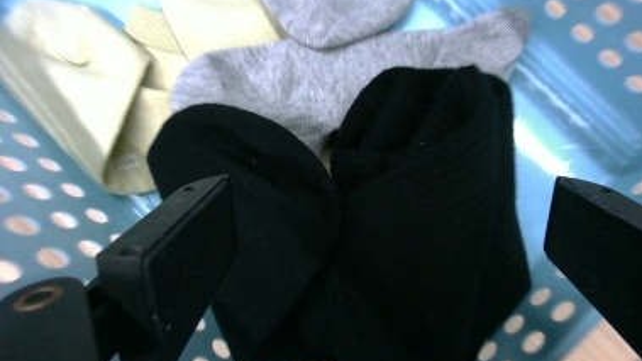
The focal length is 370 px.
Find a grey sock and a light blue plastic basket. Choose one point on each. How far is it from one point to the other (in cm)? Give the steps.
Grey sock: pixel (332, 4), depth ≈ 15.8 cm
Light blue plastic basket: pixel (614, 80), depth ≈ 15.3 cm
Offset in the image plane ≈ 12.3 cm
Depth offset = 15.8 - 15.3 = 0.5 cm
Distance = √(offset in the image plane² + depth offset²) = √(12.3² + 0.5²) = 12.3 cm
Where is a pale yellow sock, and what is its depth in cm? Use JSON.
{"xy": [212, 7], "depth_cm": 16.8}
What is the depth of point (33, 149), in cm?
15.1
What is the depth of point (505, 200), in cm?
13.2
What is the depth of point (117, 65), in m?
0.164
